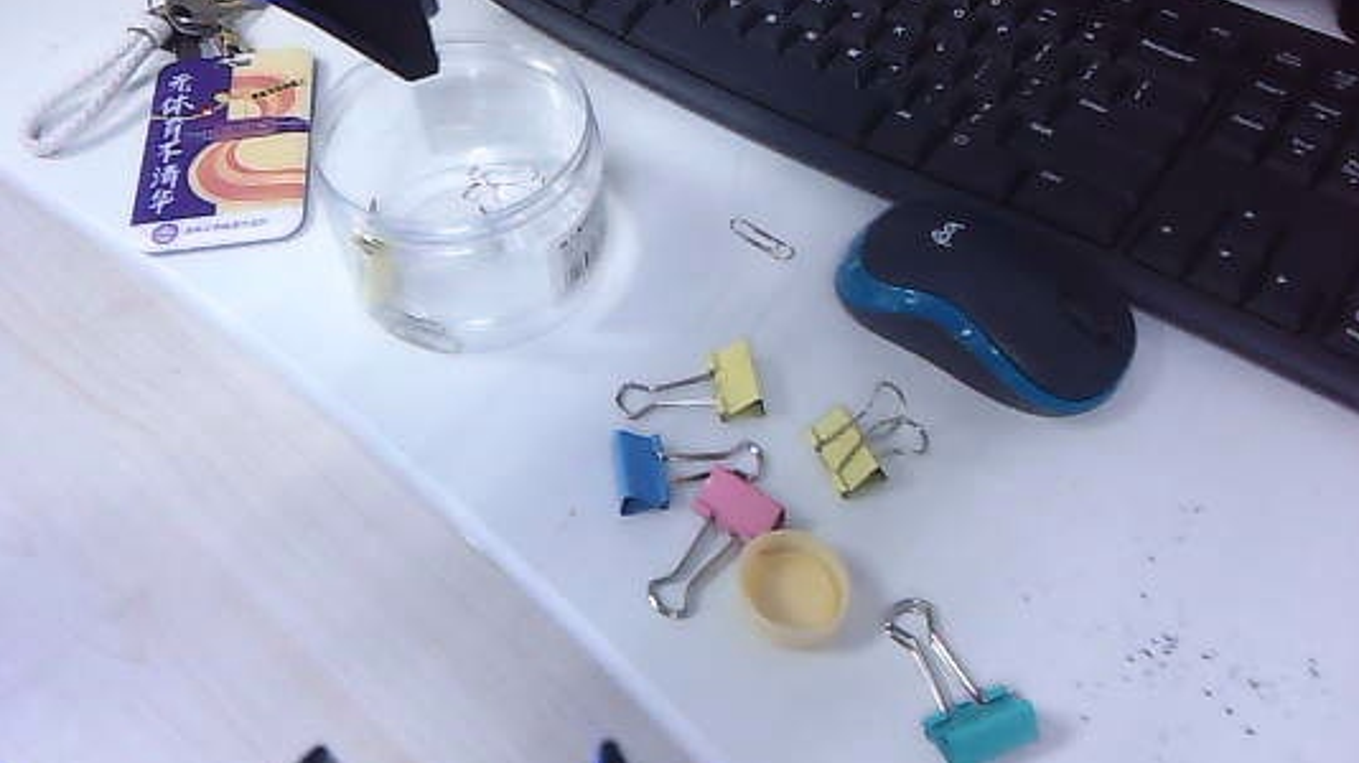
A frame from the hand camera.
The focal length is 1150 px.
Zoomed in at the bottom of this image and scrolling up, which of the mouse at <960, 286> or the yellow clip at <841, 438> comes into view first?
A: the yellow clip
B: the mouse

A

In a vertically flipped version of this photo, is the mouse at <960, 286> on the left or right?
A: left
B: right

B

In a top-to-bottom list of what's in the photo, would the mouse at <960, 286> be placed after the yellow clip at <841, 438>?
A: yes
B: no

B

